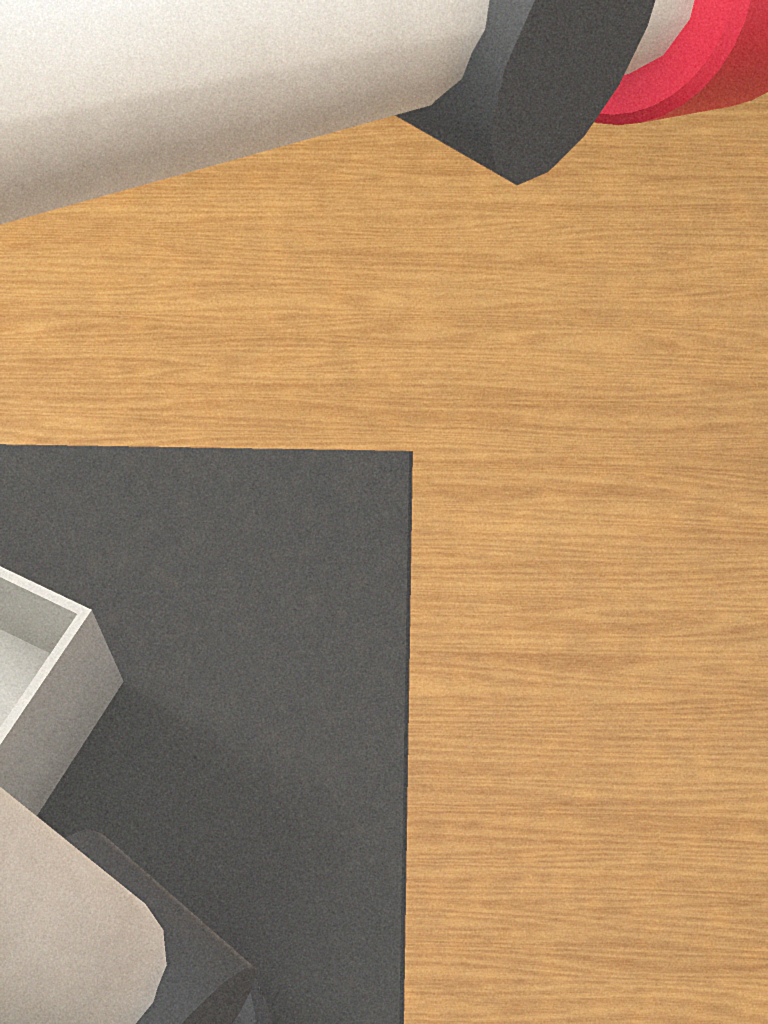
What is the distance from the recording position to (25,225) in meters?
2.006

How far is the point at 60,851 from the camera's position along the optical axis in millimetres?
302

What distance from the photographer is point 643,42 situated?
32.3 centimetres

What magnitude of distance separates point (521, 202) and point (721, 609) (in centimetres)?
72.2

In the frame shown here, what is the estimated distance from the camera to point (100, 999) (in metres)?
0.342

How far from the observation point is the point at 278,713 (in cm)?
60.7

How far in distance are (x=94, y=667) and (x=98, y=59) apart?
44.1 cm

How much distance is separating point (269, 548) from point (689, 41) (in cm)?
37.0

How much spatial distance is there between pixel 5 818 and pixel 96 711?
0.339 m

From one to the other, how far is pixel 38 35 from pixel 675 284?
1866 millimetres

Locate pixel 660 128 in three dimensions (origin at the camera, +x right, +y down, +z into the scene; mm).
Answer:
(437, -606, 2099)

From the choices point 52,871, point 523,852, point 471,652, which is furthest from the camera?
point 471,652

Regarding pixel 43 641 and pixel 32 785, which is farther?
pixel 43 641

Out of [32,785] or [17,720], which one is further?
[32,785]

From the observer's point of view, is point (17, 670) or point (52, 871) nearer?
point (52, 871)

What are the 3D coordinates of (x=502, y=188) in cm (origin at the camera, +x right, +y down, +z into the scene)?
(18.2, -49.6, 203.7)

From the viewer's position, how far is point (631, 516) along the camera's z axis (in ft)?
5.715

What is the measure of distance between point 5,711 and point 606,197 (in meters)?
1.614

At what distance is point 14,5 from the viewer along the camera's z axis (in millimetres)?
150

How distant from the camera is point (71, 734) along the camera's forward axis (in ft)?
1.913

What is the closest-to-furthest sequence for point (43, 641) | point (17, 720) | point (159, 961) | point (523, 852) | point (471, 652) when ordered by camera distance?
point (159, 961), point (17, 720), point (43, 641), point (523, 852), point (471, 652)

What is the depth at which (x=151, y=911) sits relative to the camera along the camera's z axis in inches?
16.01

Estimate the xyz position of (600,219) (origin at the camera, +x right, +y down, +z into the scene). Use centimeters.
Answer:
(32.6, -44.1, 200.4)
